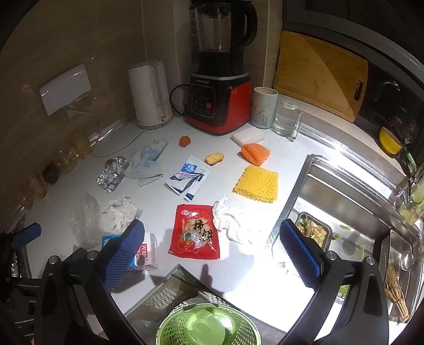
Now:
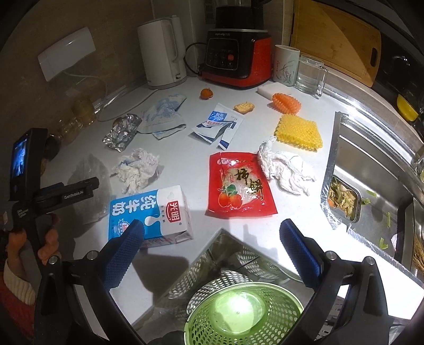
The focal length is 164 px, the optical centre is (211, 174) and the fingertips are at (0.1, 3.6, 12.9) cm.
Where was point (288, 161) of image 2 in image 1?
[237, 216]
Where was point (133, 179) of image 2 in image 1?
[119, 220]
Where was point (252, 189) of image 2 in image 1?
[204, 237]
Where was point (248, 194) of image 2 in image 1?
[200, 241]
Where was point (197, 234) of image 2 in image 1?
[160, 266]
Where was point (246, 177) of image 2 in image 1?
[200, 227]
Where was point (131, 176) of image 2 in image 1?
[117, 218]
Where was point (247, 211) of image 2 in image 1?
[198, 253]
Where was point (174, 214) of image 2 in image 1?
[143, 252]
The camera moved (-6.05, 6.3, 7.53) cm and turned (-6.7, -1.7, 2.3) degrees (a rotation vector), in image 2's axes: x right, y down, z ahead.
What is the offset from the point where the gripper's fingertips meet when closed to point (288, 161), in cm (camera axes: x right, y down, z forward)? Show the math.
In image 1: (237, 216)
Lens distortion: too large to triangulate
Depth ~ 23.8 cm
Right of the camera ~ 12.2 cm
Down from the camera ~ -2.0 cm
Offset = (right, down, depth) - fingertips = (12.2, -2.0, 23.8) - (0.1, 3.6, 12.9) = (12.1, -5.6, 10.9) cm
Between the fingers? no
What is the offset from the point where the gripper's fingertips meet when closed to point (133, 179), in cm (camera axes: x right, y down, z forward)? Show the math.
In image 1: (119, 220)
Lens distortion: too large to triangulate
Depth ~ 24.4 cm
Right of the camera ~ -12.6 cm
Down from the camera ~ 0.7 cm
Offset = (right, down, depth) - fingertips = (-12.6, 0.7, 24.4) - (0.1, 3.6, 12.9) = (-12.7, -2.9, 11.5) cm
Between the fingers? no
